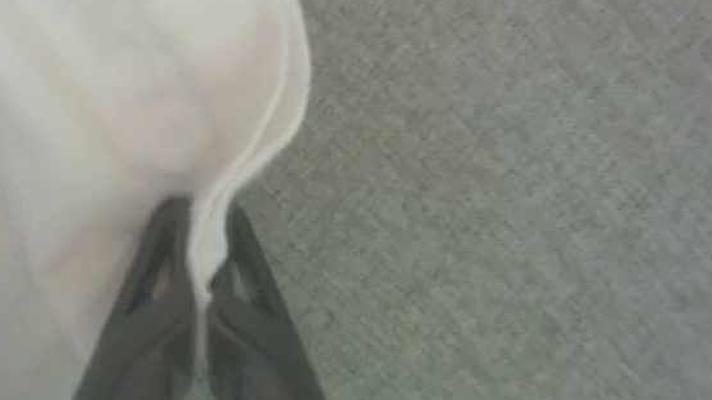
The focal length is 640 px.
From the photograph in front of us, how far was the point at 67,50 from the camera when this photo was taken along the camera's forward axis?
0.284 feet

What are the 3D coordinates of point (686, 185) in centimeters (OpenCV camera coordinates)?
(5.3, -0.3, 12.3)

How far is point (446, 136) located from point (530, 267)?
26 millimetres

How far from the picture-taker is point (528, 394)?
0.12 m

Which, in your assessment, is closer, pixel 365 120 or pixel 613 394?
pixel 365 120

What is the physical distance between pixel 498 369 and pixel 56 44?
87 mm

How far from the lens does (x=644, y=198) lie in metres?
0.12

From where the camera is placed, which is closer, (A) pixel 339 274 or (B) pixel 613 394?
(A) pixel 339 274

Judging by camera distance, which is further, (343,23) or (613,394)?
(613,394)

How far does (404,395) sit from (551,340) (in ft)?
0.09

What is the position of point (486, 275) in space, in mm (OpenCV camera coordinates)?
(20, 12, 111)

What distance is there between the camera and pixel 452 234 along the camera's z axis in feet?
0.35

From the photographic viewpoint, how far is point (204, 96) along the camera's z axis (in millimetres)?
93

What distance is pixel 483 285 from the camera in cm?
11.1

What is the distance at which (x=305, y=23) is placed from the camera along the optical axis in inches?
3.75

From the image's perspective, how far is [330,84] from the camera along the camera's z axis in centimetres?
9.8

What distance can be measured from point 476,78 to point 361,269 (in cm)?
3.4

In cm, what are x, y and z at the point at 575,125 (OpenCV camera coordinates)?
(3.4, -1.2, 11.3)

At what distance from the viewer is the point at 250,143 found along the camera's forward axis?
9.6cm

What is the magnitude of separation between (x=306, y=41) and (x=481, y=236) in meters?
0.04

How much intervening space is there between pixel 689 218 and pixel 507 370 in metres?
0.04
